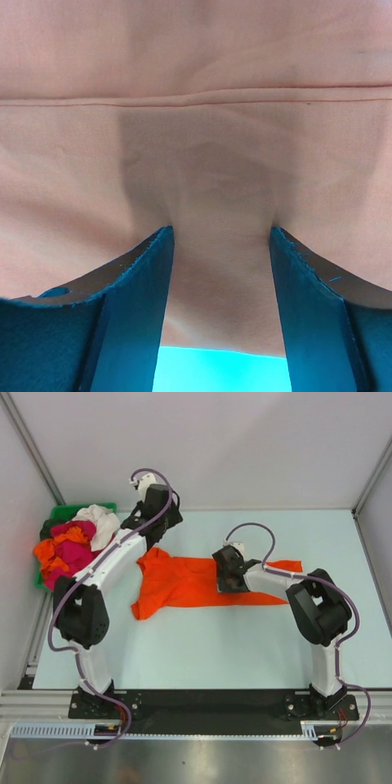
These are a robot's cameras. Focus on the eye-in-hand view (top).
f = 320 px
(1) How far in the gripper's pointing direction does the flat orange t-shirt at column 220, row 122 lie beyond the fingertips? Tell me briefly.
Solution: About 2.6 centimetres along the axis.
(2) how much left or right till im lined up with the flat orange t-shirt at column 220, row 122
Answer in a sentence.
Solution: I'd say 0.2 centimetres to the right.
